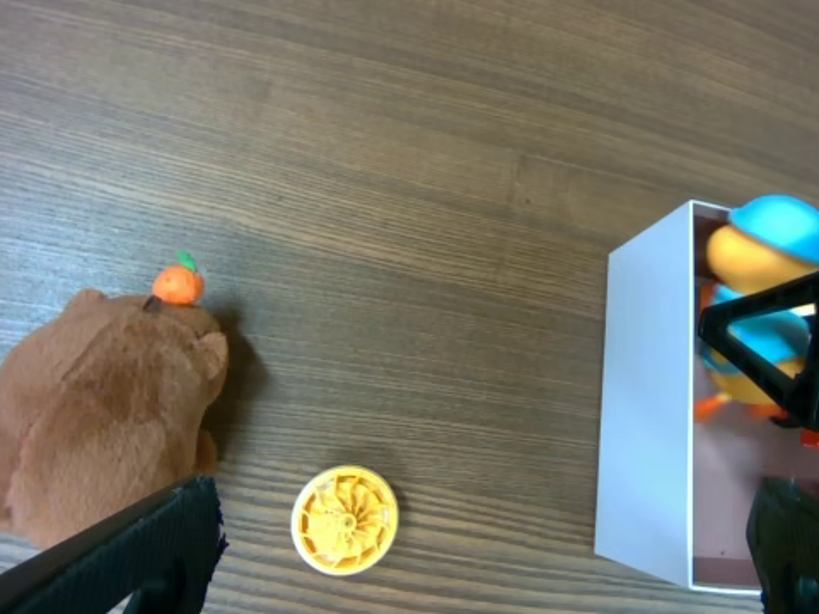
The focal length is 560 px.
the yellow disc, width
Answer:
5.1 centimeters
